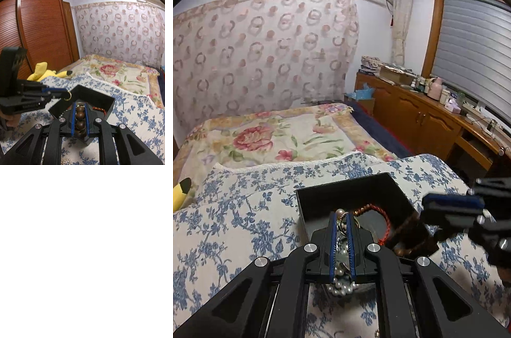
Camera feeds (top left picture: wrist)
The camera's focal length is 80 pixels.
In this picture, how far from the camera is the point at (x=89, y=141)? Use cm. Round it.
13
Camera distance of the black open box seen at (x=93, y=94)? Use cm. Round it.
22
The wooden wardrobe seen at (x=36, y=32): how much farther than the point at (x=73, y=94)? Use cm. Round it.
41
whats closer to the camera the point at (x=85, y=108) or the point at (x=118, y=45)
point at (x=85, y=108)
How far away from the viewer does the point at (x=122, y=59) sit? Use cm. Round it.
172
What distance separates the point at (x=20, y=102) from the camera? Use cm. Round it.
8
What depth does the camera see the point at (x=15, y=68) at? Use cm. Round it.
10
